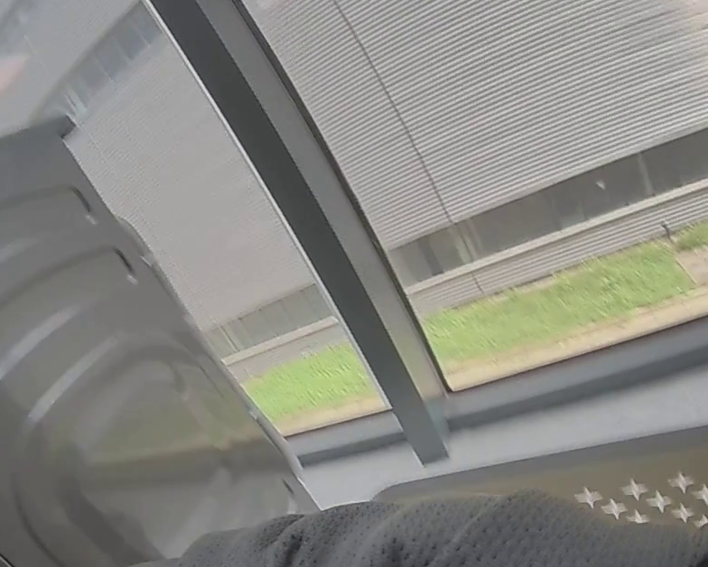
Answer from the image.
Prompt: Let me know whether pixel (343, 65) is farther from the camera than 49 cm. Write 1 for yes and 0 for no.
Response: 1

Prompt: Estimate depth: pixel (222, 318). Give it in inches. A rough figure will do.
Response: Roughly 41 in.

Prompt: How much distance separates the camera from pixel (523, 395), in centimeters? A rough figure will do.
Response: It's roughly 90 cm from the lens.

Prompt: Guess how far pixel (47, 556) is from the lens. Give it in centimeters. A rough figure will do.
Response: Somewhere near 29 cm.

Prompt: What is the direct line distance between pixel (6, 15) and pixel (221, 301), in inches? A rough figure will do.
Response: It's about 32 in.

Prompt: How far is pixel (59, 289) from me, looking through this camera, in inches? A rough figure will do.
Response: 16 in from the camera.

